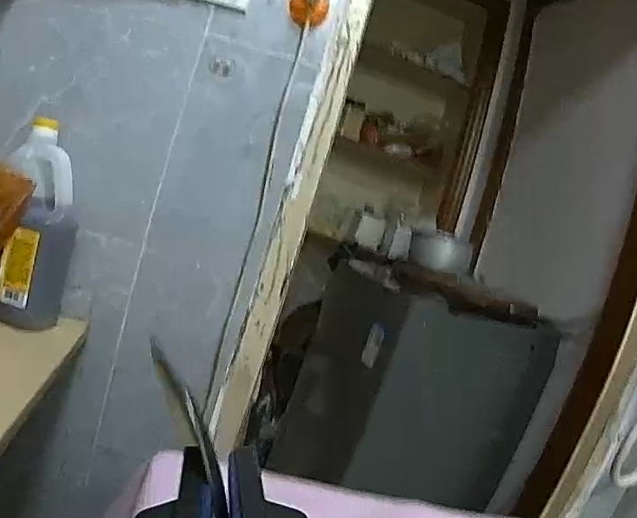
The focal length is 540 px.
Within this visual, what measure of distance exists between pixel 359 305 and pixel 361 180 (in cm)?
85.5

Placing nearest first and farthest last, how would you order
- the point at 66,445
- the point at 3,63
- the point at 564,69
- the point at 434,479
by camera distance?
the point at 3,63 < the point at 66,445 < the point at 434,479 < the point at 564,69

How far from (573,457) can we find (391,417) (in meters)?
0.435

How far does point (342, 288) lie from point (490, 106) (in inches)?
41.20

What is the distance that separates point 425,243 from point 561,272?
16.21 inches

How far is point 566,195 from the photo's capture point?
1491 mm

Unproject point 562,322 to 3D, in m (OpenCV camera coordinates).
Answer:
(0.676, 0.152, 1.354)

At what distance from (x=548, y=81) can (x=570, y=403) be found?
1193mm

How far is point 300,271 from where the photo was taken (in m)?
2.057

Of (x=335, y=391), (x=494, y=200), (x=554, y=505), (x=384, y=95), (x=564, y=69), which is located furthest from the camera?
(x=384, y=95)

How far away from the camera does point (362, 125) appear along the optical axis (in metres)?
2.057

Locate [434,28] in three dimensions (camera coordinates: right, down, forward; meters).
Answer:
(0.518, -0.975, 2.088)

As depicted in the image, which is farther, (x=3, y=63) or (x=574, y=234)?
(x=574, y=234)

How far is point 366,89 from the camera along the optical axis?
6.820ft

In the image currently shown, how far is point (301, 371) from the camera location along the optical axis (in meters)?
1.651

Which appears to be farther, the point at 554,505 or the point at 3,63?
the point at 554,505

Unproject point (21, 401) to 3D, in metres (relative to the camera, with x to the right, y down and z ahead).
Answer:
(-0.263, 0.125, 0.412)

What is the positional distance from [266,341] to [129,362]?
0.195 meters

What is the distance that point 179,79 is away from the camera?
2.145 feet

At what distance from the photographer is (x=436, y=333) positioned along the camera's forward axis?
1.179 meters

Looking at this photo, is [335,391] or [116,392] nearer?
[116,392]

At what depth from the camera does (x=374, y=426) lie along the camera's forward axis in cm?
118.4

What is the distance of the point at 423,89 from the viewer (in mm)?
2128
